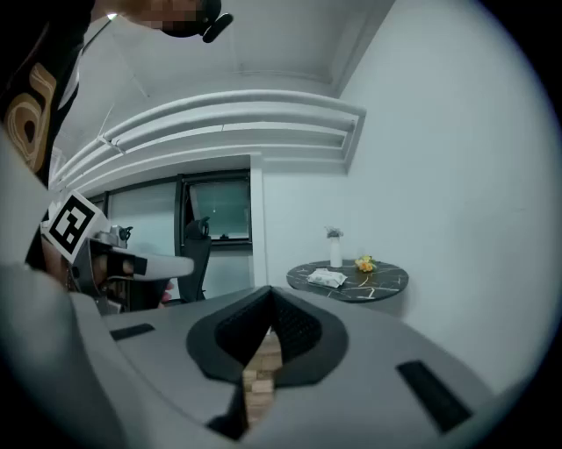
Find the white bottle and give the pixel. x=335, y=250
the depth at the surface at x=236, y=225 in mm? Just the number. 1658
